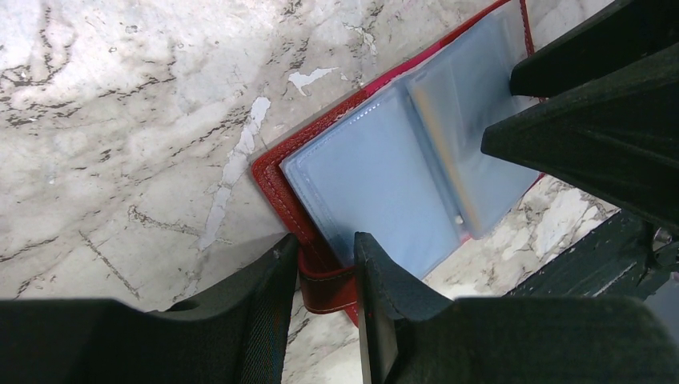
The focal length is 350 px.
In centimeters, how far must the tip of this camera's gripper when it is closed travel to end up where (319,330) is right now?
5.3

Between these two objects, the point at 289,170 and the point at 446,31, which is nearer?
the point at 289,170

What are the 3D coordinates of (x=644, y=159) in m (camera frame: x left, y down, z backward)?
(-0.105, -0.013, -0.120)

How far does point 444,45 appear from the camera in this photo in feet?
0.523

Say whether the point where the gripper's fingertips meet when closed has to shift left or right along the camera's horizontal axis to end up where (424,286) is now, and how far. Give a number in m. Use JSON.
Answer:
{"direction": "right", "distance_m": 0.028}

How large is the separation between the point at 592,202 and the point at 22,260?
324mm

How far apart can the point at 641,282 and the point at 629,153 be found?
291 mm

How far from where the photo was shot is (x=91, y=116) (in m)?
0.108

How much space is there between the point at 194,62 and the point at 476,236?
0.159m

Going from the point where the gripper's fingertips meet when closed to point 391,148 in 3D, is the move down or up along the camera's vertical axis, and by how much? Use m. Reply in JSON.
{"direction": "up", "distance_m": 0.040}

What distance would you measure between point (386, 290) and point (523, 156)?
0.096 meters

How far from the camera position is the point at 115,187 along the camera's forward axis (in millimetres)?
116

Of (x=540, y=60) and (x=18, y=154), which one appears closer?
(x=18, y=154)

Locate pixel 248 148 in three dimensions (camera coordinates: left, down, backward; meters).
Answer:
(0.036, -0.018, -0.133)

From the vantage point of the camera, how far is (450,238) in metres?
0.184

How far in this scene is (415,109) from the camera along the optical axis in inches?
6.20

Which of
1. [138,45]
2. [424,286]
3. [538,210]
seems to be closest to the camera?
[424,286]

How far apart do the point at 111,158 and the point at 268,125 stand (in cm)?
5.4

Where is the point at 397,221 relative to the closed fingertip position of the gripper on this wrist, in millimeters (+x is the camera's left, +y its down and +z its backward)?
(-33, -7, -17)

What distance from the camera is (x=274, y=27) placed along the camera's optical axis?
0.412ft

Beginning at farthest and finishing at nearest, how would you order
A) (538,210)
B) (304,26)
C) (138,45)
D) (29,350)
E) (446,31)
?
(538,210)
(446,31)
(304,26)
(138,45)
(29,350)

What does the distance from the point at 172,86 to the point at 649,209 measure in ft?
0.560

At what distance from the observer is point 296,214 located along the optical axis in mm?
147

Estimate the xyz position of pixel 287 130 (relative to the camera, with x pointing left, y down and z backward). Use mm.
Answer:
(22, -26, -138)

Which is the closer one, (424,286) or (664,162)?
(424,286)

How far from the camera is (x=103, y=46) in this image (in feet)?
0.344

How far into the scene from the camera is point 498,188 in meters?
0.188
